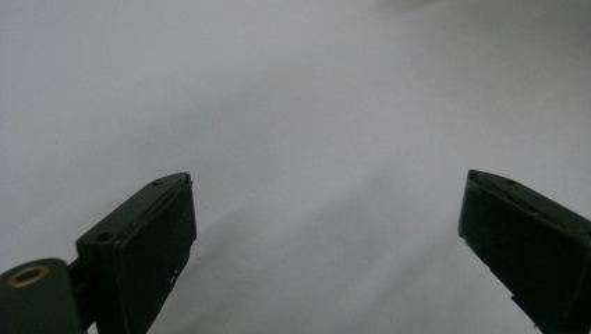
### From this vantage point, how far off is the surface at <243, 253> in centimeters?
Somewhere near 11.2 centimeters.

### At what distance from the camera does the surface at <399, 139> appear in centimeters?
Around 14.4 centimeters.

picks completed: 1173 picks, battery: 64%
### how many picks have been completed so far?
1173 picks

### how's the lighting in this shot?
it's fairly dim and greyish, with soft shadows.

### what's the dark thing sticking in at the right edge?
a gripper finger

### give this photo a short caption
open gripper over a bare pale surface

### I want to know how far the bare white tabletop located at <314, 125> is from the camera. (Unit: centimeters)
Estimated at 14.4 centimeters.

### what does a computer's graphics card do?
it handles the work of drawing images and video for the screen.

